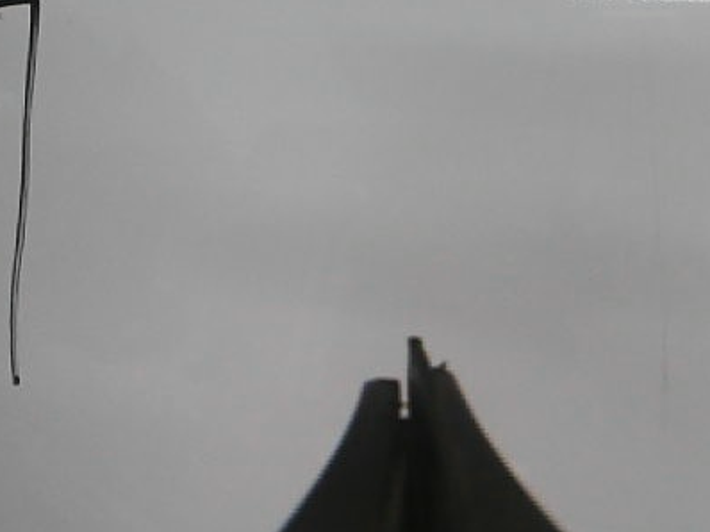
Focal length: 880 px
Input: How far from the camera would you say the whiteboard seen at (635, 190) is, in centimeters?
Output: 31.8 cm.
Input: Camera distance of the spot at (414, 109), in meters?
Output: 0.341 m.
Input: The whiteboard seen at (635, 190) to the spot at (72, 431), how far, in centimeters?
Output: 28.2 cm.
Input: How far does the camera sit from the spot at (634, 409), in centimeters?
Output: 33.0 cm.
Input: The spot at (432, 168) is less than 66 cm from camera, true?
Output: Yes.
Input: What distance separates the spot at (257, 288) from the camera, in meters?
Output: 0.378 m.
